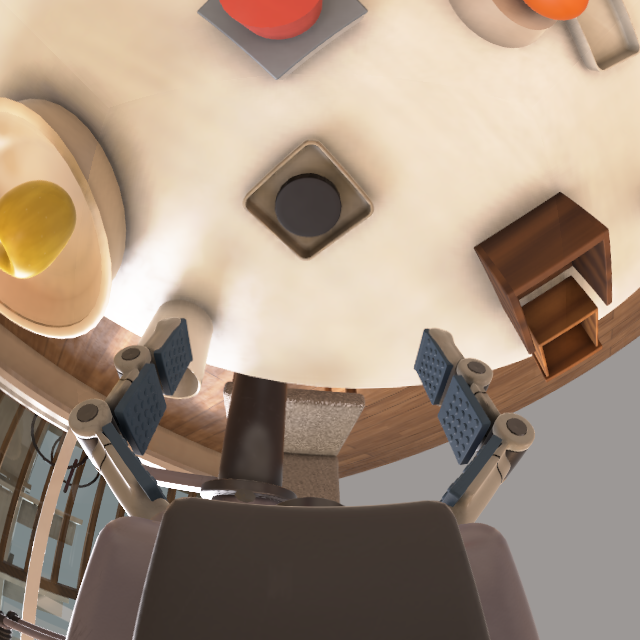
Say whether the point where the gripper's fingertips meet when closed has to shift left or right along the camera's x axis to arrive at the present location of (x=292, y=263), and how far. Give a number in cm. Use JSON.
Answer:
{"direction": "left", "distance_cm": 2.2}

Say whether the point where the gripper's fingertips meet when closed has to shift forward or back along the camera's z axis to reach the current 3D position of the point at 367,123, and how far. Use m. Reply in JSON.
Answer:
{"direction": "forward", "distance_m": 0.090}

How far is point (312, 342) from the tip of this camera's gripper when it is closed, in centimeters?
27.6

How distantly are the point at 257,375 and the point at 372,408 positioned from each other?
1.632m

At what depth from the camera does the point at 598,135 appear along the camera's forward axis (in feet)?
0.664

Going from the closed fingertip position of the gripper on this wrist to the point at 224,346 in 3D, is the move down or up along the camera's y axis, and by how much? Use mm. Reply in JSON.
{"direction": "down", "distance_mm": 26}

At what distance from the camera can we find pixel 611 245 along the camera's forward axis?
0.296m

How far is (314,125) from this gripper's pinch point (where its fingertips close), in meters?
0.198

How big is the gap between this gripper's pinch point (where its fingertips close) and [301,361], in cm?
30.7

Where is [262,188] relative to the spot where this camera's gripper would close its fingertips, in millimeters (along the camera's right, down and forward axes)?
(-46, -132, 128)

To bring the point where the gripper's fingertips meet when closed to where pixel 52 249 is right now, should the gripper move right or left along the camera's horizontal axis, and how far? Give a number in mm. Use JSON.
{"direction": "left", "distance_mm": 199}

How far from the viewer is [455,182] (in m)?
0.264

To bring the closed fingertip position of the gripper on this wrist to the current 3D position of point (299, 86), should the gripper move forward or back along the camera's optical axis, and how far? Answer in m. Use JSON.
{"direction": "forward", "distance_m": 0.067}

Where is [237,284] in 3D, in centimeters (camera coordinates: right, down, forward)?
(-9.4, -4.0, 34.7)

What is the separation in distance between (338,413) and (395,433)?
141.2cm

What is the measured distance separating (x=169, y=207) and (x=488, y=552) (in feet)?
1.105

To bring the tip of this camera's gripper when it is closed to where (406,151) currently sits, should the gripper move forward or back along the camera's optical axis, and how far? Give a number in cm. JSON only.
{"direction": "forward", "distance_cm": 10.7}

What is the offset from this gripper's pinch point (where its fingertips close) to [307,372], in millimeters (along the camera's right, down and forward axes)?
(-12, 67, 321)

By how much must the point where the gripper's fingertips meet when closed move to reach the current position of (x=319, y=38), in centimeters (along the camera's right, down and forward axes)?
(0.7, -20.1, 1.3)

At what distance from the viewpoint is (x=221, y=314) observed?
378mm
